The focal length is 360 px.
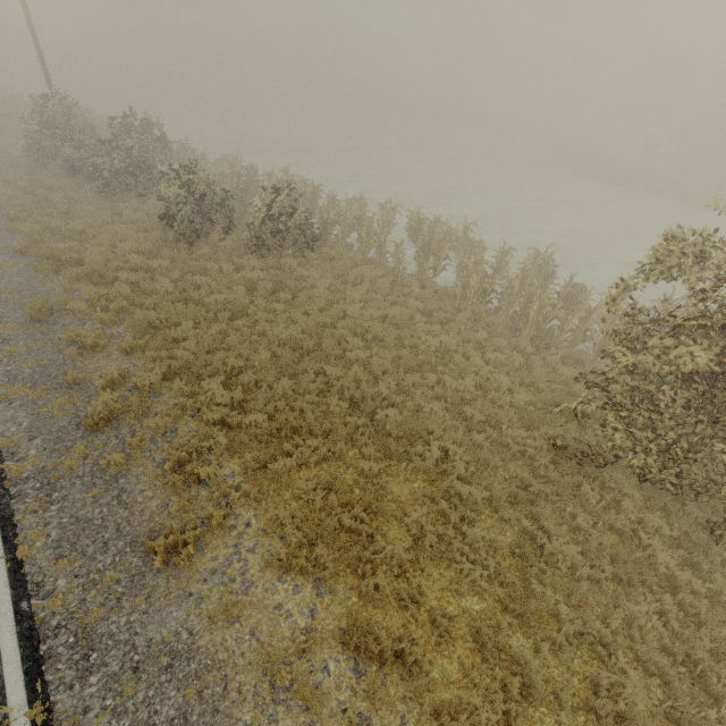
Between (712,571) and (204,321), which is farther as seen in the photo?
(204,321)

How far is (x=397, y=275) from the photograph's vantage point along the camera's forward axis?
46.0ft

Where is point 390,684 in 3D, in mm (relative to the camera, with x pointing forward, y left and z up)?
(4992, -382, -4423)

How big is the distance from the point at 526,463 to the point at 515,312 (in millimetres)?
5739

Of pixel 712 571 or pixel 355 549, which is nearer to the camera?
pixel 355 549

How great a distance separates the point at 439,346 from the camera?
1092cm

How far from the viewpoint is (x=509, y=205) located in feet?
85.9

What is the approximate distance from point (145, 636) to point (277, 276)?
1029cm

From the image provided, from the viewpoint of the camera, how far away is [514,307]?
12000mm

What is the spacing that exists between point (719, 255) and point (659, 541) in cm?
512

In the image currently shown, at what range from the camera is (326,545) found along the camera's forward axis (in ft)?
20.3

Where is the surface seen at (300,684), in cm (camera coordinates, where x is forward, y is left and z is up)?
(486, 84, -431)

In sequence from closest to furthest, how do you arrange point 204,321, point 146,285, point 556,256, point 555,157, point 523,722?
point 523,722 < point 204,321 < point 146,285 < point 556,256 < point 555,157

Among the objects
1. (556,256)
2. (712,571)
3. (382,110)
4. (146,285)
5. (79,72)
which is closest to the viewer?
(712,571)

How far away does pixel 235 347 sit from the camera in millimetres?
10008

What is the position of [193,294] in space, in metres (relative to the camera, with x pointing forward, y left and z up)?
(11.65, 5.44, 2.20)

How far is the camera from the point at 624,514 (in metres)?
7.21

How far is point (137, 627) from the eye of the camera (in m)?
5.16

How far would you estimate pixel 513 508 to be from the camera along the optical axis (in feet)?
24.2

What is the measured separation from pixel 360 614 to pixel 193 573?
272cm

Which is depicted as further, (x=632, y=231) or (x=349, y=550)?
(x=632, y=231)
